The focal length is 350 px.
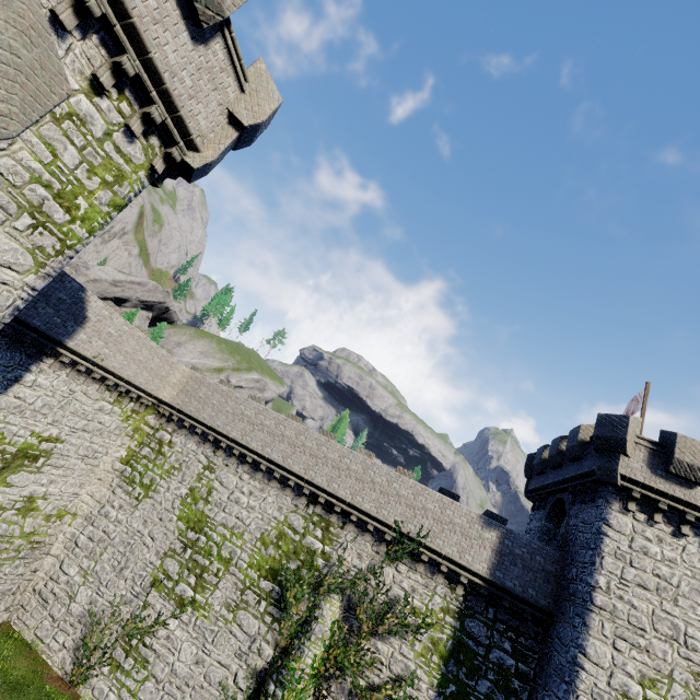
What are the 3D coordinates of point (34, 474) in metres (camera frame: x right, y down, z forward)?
(-16.00, 6.30, 17.75)

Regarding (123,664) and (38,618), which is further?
(38,618)

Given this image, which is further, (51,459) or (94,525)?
(94,525)

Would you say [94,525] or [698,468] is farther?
[94,525]

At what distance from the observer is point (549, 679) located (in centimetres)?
1436

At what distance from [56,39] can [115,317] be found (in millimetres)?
13904

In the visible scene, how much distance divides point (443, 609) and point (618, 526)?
8.76 metres

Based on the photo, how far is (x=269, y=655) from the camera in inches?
659

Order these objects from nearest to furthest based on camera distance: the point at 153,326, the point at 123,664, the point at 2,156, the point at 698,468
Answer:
1. the point at 2,156
2. the point at 698,468
3. the point at 123,664
4. the point at 153,326

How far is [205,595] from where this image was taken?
1816 cm

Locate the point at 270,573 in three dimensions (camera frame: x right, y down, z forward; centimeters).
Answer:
(-415, 1169, 1830)

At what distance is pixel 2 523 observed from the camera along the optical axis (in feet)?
55.7

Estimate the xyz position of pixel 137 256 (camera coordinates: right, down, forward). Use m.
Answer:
(-45.74, -20.11, 75.25)

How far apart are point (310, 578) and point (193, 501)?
26.4 feet

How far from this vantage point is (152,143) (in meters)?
8.85

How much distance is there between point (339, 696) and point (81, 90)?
76.1ft

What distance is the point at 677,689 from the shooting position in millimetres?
12633

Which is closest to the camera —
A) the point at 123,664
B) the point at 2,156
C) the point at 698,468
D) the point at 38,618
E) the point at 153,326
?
the point at 2,156

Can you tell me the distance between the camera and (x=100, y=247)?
228ft

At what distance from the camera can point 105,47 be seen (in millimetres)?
7285

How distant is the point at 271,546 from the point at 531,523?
1674cm

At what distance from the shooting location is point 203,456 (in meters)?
21.5

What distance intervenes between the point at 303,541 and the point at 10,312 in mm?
16536
